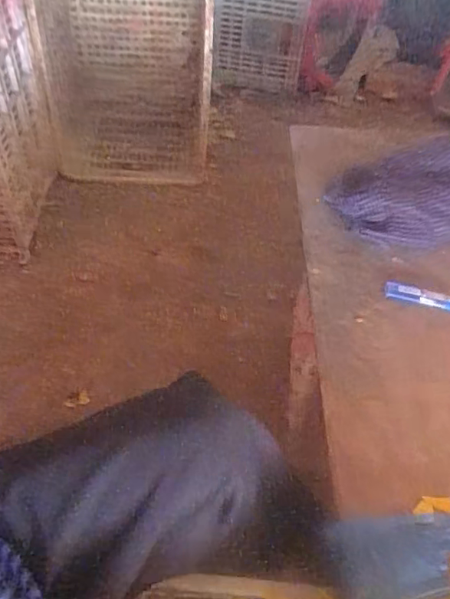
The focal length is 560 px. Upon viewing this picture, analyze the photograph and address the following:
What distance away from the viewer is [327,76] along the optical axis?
1724 mm

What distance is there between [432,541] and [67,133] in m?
1.17

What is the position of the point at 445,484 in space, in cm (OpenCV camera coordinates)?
(22.2, 18.8, 55.4)

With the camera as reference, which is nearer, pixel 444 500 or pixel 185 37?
pixel 444 500

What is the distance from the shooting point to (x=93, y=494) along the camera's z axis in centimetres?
41.5

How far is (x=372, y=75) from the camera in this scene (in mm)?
1746

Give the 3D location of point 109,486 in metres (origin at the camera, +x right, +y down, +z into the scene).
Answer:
(-0.089, 0.144, 0.416)

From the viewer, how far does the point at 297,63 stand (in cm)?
170.1

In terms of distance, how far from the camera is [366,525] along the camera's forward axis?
511mm

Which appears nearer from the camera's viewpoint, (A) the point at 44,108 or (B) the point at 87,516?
(B) the point at 87,516

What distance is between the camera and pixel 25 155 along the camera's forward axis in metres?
1.11

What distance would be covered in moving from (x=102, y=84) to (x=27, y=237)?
0.53 meters

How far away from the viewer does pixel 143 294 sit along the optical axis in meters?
1.19

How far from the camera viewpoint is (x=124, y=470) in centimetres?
41.9

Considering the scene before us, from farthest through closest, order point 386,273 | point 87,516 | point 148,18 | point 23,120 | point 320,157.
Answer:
point 148,18 > point 23,120 > point 320,157 > point 386,273 > point 87,516

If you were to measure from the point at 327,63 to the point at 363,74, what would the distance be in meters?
0.13

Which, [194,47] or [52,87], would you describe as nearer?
[52,87]

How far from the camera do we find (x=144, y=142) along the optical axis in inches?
58.31

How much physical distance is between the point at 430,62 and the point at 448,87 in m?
0.11

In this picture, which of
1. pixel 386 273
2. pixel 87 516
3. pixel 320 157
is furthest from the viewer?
pixel 320 157

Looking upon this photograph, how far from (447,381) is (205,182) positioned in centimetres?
91.0

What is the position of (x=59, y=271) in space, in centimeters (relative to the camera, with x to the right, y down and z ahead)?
(-35.9, -5.8, 121.1)

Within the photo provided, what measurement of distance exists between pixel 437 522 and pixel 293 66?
1.48 meters
